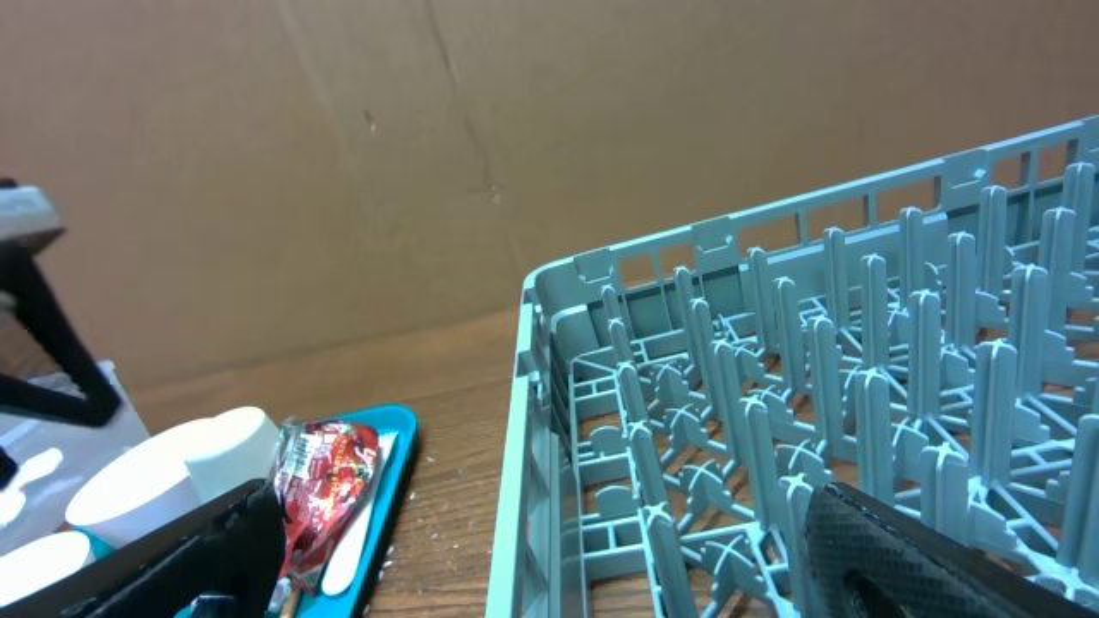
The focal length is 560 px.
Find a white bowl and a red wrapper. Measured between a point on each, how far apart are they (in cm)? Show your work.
White bowl: pixel (139, 495), depth ≈ 40.7 cm
Red wrapper: pixel (330, 448), depth ≈ 40.3 cm
Difference in the image plane ≈ 14.8 cm
Depth difference = 40.7 − 40.3 = 0.4 cm
Straight-line distance = √(difference in the image plane² + depth difference²) = √(14.8² + 0.4²) = 14.8 cm
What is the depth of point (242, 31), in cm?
54.2
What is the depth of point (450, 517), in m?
0.373
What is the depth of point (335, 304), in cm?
67.4
